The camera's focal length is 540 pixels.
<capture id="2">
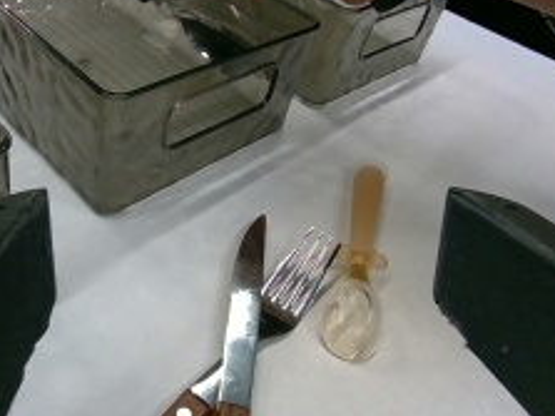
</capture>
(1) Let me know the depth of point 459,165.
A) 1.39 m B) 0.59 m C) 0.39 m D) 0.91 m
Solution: C) 0.39 m
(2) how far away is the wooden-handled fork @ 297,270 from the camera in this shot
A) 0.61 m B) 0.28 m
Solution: B) 0.28 m
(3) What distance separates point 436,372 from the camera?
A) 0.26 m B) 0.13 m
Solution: A) 0.26 m
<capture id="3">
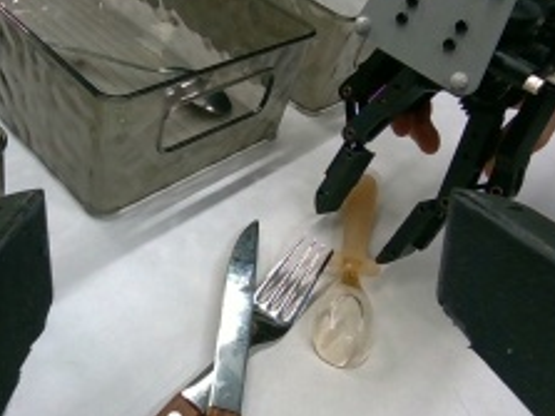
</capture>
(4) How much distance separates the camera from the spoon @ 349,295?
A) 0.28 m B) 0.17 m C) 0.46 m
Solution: A) 0.28 m
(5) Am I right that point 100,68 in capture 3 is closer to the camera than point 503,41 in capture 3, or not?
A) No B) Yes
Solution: A) No
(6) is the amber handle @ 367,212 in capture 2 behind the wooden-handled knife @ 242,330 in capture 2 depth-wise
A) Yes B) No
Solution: A) Yes
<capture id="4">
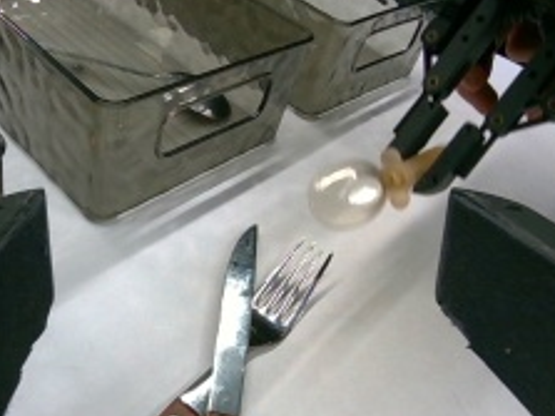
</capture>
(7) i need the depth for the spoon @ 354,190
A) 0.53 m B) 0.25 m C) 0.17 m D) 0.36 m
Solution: B) 0.25 m
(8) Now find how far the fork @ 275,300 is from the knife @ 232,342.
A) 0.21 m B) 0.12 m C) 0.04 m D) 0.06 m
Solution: C) 0.04 m
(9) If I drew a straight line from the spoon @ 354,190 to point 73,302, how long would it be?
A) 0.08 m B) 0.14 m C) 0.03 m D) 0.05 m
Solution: B) 0.14 m
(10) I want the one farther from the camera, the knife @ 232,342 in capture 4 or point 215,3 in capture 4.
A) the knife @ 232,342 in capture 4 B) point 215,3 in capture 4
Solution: B) point 215,3 in capture 4
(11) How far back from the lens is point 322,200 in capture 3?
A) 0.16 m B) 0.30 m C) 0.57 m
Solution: B) 0.30 m
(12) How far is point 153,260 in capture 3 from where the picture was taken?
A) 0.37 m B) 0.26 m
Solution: B) 0.26 m
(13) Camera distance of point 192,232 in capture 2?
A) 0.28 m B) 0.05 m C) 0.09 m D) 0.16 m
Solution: A) 0.28 m
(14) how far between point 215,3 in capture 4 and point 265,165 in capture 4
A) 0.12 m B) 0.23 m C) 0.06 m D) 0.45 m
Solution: A) 0.12 m
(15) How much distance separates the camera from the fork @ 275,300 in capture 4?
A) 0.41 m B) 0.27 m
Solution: B) 0.27 m
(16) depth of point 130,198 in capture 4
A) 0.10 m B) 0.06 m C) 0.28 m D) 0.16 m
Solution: C) 0.28 m
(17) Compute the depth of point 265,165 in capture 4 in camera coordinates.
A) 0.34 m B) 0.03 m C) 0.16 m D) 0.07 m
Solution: A) 0.34 m
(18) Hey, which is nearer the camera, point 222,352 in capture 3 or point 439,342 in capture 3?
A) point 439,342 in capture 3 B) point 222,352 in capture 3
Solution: B) point 222,352 in capture 3
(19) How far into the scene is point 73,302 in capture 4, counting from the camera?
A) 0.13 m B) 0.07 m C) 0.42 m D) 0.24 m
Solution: D) 0.24 m
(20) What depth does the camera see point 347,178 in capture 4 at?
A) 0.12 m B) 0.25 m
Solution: B) 0.25 m
